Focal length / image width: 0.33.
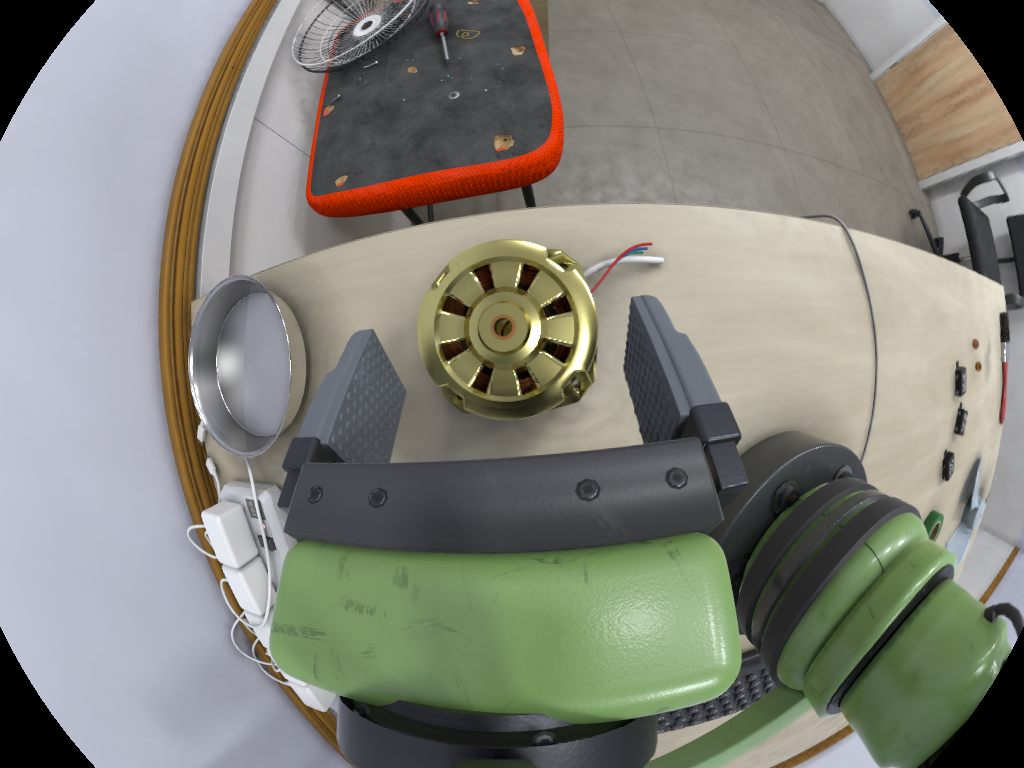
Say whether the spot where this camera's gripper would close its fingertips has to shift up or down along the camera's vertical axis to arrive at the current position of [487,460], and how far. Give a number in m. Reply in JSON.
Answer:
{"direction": "down", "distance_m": 0.030}

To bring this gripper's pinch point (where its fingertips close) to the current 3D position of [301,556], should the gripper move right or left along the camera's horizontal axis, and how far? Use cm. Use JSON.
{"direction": "left", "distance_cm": 4.2}

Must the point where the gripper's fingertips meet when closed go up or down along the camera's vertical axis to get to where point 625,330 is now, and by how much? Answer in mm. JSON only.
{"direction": "up", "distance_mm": 22}

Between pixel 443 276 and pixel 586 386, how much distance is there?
9.7 centimetres

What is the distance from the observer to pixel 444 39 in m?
0.342

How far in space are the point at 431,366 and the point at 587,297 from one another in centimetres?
7.8

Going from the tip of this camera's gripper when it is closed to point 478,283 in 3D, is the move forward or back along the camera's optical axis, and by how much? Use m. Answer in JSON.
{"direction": "forward", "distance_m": 0.020}

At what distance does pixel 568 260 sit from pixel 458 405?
0.098m

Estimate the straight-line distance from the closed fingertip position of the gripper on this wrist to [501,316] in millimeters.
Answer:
21

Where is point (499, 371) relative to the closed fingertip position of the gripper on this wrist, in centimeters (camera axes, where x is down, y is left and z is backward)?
(0.8, 0.3, -2.4)

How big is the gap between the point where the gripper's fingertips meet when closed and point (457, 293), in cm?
4.2

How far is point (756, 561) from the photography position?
0.156m

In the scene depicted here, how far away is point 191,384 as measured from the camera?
220 millimetres

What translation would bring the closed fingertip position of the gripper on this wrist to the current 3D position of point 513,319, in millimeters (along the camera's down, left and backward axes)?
(-14, -4, -14)

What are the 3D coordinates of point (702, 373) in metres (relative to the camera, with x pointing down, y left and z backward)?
(-0.003, -0.052, -0.083)

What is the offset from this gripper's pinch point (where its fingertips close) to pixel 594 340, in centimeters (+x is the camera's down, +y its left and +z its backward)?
(-0.5, -3.9, -1.6)

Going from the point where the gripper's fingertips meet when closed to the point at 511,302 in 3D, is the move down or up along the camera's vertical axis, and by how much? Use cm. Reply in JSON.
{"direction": "up", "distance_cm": 2.2}

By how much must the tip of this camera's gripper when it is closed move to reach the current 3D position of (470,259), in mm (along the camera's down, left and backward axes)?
(-43, 16, -18)

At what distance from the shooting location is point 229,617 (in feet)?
0.849

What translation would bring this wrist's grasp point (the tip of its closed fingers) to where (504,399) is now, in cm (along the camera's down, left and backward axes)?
(2.1, 0.0, -2.4)
